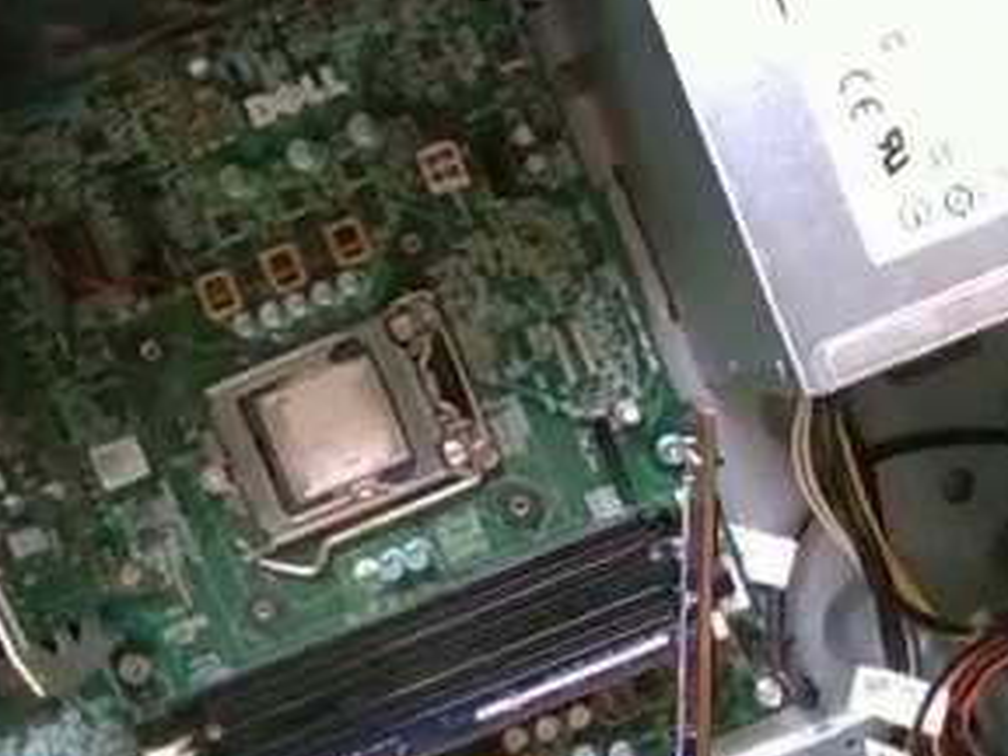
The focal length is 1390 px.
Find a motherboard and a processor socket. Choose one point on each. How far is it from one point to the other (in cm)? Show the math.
Motherboard: at (190, 428), depth ≈ 37.0 cm
Processor socket: at (355, 428), depth ≈ 36.7 cm
Offset across the image ≈ 4.5 cm
Depth offset = 37.0 - 36.7 = 0.3 cm
Straight-line distance = √(offset across the image² + depth offset²) = √(4.5² + 0.3²) = 4.5 cm
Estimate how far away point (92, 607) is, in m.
0.35
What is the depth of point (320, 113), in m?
0.36
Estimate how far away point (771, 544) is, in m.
0.38
